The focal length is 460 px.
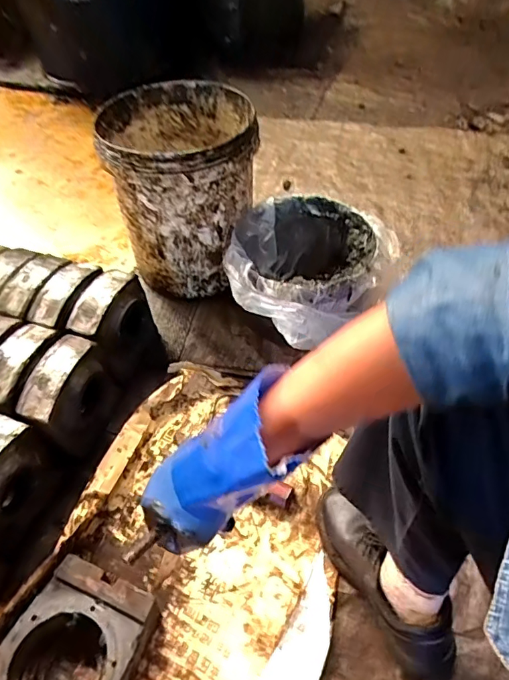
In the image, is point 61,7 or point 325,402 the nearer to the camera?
point 325,402

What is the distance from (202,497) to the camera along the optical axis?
36.2 cm

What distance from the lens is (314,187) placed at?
4.005ft

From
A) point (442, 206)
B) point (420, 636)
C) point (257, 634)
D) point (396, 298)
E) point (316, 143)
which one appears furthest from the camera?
point (316, 143)

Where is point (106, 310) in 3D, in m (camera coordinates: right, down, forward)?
(-0.253, -0.051, 0.792)

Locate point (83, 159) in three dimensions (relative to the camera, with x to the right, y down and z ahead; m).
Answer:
(-0.480, -0.504, 1.301)

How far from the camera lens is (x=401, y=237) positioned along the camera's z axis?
1.075 meters

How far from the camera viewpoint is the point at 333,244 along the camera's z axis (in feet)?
3.164

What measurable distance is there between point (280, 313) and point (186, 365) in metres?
0.208

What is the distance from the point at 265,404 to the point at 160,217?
1.939ft

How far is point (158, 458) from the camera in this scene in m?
0.807

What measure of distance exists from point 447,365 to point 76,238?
3.503ft

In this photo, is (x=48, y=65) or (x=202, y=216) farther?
(x=48, y=65)

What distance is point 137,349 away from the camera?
0.891 m

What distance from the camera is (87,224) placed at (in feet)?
3.844

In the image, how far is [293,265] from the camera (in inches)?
39.67

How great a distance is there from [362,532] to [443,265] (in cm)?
48.2

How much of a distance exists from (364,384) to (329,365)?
0.029 m

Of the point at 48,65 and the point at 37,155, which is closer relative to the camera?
the point at 37,155

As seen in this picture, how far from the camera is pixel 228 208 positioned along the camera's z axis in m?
0.876

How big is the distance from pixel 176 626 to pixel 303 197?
78.6 cm

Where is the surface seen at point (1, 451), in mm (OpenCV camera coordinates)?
(-352, 155, 644)

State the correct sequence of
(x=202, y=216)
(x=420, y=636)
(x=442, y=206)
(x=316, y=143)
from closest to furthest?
(x=420, y=636) < (x=202, y=216) < (x=442, y=206) < (x=316, y=143)
